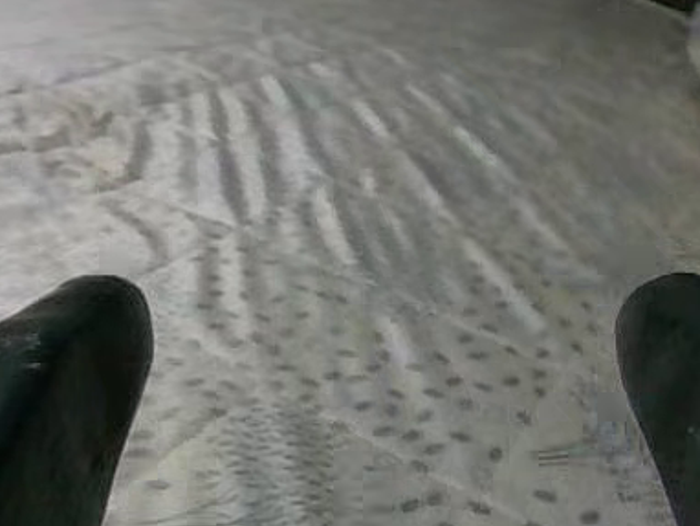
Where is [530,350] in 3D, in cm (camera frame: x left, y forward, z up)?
(-8.8, 36.1, -4.3)

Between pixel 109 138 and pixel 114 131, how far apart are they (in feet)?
0.043

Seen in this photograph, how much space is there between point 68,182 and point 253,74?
0.890 feet

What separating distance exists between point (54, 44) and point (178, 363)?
510 millimetres

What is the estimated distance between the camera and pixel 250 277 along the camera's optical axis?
0.394 meters

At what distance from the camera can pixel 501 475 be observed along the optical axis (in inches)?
11.38

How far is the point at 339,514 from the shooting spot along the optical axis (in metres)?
0.264

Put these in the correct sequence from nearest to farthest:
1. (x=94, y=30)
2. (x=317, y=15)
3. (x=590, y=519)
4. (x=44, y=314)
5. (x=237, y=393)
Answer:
1. (x=44, y=314)
2. (x=590, y=519)
3. (x=237, y=393)
4. (x=94, y=30)
5. (x=317, y=15)

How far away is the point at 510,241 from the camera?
1.513 ft

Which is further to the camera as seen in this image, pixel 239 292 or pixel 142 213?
pixel 142 213

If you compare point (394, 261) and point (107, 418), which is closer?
point (107, 418)

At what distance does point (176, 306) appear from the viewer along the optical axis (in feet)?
1.193

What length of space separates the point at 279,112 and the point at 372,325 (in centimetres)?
30.2

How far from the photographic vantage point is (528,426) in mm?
314

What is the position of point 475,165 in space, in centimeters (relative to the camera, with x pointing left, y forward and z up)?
(-9.4, 56.3, 7.3)

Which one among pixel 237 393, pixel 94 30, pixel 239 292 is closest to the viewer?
pixel 237 393

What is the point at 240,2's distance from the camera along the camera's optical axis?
950 millimetres

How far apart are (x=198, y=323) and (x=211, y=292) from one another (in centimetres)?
2.8

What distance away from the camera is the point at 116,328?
3.53 inches

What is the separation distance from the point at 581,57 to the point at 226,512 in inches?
30.99

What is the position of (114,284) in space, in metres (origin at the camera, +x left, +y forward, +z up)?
(0.030, 0.094, -0.003)

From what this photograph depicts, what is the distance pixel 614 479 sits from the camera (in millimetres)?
293

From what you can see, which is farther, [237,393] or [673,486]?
[237,393]
